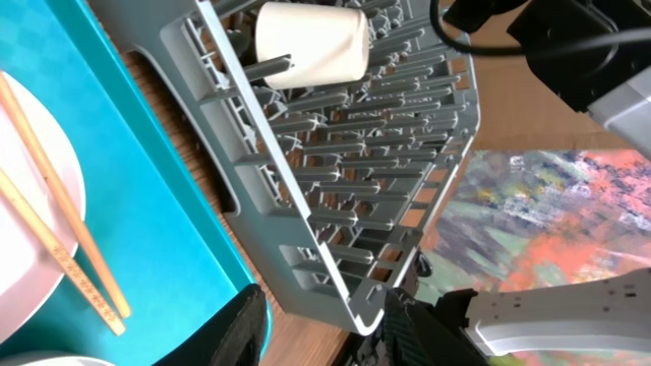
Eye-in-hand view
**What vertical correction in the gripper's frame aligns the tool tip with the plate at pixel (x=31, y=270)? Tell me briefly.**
The gripper should go 6.1 cm down.

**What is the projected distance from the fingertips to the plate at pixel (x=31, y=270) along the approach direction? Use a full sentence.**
The plate at pixel (x=31, y=270) lies ahead of the gripper tips, along the gripper axis, by 8.2 cm.

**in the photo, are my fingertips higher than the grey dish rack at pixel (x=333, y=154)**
No.

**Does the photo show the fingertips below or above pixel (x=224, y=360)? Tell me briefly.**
In the photo, the fingertips are above pixel (x=224, y=360).

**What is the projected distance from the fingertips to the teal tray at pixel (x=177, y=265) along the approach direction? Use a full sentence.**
The teal tray at pixel (x=177, y=265) lies ahead of the gripper tips, along the gripper axis, by 14.9 cm.

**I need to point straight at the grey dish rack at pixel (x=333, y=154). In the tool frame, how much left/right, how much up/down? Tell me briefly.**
You'd move 0.8 cm right and 5.9 cm down.

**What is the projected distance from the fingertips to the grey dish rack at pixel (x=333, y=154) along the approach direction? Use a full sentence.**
The grey dish rack at pixel (x=333, y=154) lies ahead of the gripper tips, along the gripper axis, by 27.1 cm.

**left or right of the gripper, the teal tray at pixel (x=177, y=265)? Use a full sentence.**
For alignment with the teal tray at pixel (x=177, y=265), the direction of travel is left.

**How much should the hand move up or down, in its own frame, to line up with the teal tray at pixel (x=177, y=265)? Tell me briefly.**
Shift 11.3 cm down.

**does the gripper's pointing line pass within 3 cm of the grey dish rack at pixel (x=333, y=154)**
No.

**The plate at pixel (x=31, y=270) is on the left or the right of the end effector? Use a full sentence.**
To line up with the plate at pixel (x=31, y=270), the gripper must shift left.

